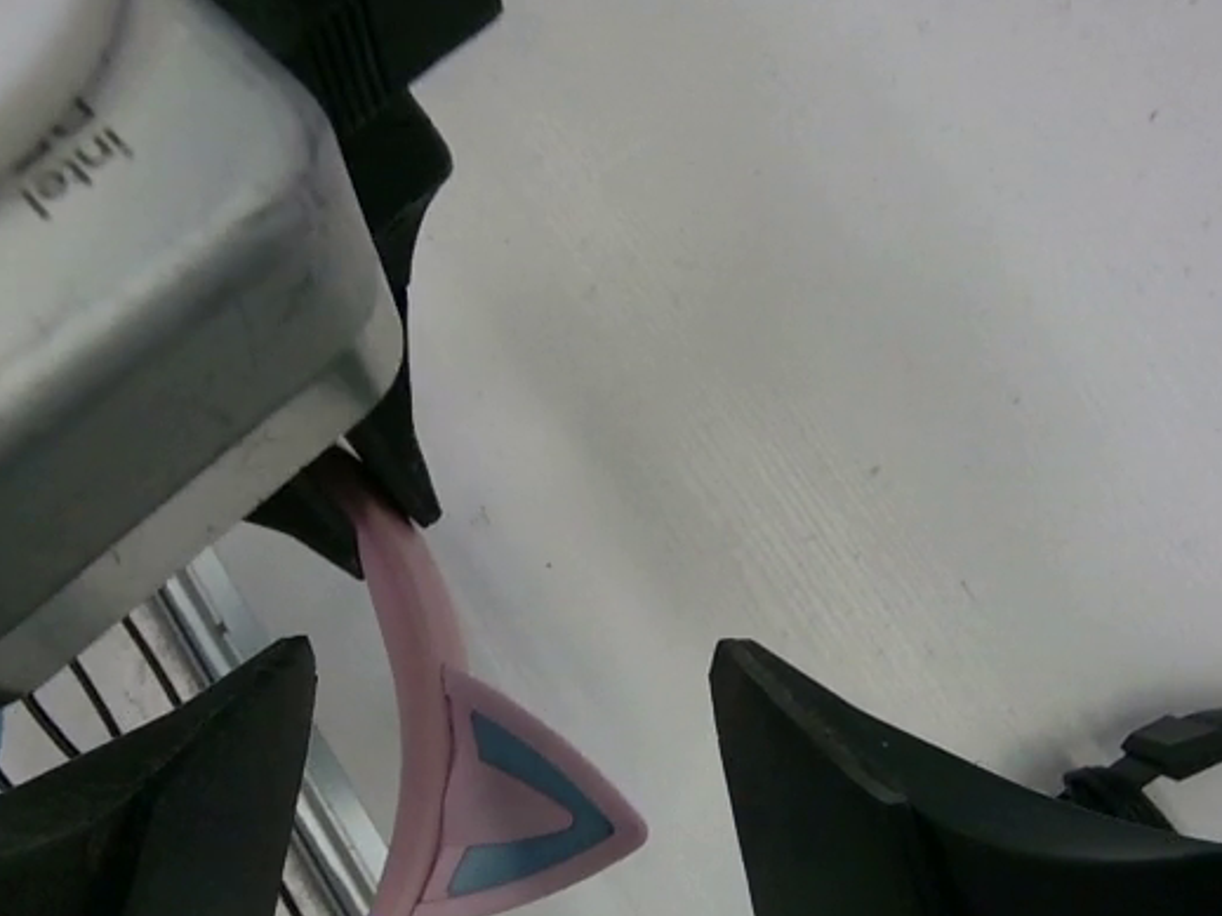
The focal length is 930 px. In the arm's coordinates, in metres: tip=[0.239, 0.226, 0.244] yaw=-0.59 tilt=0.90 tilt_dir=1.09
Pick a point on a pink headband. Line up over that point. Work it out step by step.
Pink headband: at (509, 820)
Going straight down, the gripper lands at: (597, 594)
Offset right in the picture ≈ -0.006 m
Offset up in the picture ≈ -0.038 m
Picture right, in the arm's axes = (cos(yaw), sin(yaw)) = (cos(-0.59), sin(-0.59)) = (0.831, -0.556)
Picture up, in the arm's axes = (-sin(yaw), cos(yaw)) = (0.556, 0.831)
Move = offset right × picture right + offset up × picture up = -0.006 × (0.831, -0.556) + (-0.038) × (0.556, 0.831) = (-0.026, -0.028) m
New position = tip + move = (0.239, 0.226) + (-0.026, -0.028) = (0.213, 0.198) m
Length of the move = √((-0.026)² + (-0.028)²) = 0.038 m
Lined up before the move (within 0.02 m)? 0.038 ≥ 0.02, so no
